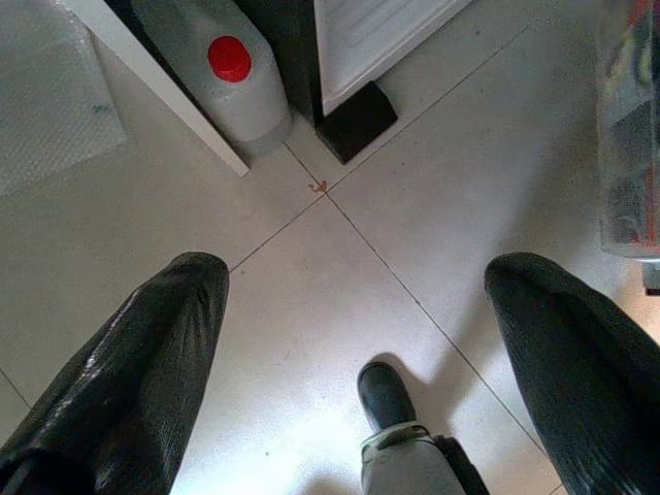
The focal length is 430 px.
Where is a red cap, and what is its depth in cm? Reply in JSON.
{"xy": [232, 72], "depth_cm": 44.9}
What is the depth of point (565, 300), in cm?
7.4
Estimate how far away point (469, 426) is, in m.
0.628
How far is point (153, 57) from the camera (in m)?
0.311
